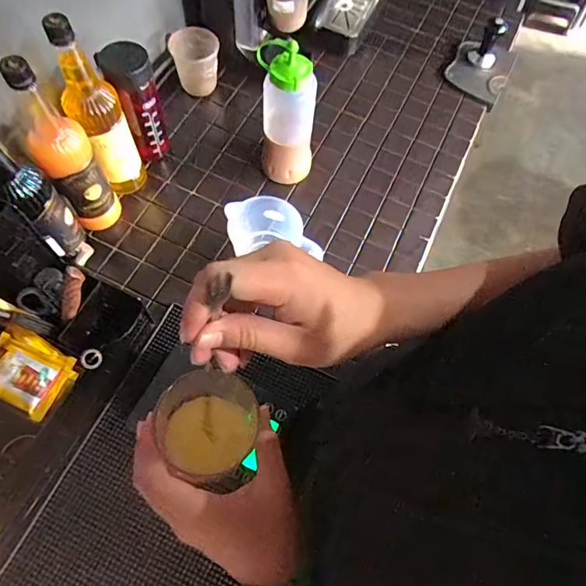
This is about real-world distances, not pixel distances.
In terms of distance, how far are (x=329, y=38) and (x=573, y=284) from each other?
79.3 cm

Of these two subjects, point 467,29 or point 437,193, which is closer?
point 437,193

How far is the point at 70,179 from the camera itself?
0.604 meters

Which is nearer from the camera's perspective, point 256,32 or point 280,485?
point 280,485

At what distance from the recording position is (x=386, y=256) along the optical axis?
28.46 inches

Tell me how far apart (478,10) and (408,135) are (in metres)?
0.472

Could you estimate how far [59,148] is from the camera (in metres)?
0.566

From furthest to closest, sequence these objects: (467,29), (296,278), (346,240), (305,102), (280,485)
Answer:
1. (467,29)
2. (346,240)
3. (305,102)
4. (280,485)
5. (296,278)

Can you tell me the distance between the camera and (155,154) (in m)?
0.770

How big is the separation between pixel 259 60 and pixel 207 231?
0.903 ft

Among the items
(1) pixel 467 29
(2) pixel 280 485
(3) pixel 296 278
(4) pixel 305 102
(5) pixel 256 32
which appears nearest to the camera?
(3) pixel 296 278

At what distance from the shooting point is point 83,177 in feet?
2.009

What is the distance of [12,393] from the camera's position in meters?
0.502

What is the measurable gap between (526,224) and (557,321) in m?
1.700

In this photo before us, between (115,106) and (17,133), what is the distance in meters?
0.149

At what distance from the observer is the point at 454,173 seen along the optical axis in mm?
821

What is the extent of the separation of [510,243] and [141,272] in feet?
5.229

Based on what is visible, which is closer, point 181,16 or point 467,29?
point 181,16

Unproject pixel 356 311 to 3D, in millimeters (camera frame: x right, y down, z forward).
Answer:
(39, 11, 266)

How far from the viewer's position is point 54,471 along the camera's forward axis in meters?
0.539

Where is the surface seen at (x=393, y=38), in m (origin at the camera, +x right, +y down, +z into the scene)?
(0.229, -0.578, 0.984)

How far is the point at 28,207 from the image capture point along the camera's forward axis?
21.81 inches

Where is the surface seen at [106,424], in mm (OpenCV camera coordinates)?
(-247, 175, 576)
